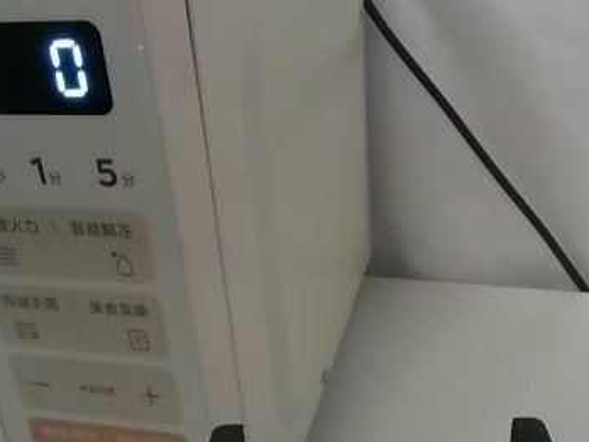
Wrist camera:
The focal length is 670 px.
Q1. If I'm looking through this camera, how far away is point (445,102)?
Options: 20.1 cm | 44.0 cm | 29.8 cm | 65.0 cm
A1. 44.0 cm

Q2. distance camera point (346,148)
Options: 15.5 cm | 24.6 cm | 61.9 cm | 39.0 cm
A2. 39.0 cm

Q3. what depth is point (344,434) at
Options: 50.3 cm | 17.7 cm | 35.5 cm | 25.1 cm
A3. 35.5 cm

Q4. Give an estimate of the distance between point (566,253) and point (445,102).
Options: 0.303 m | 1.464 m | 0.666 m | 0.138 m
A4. 0.138 m

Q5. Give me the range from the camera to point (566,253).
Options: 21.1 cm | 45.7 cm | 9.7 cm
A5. 45.7 cm

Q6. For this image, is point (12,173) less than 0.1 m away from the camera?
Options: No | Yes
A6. No

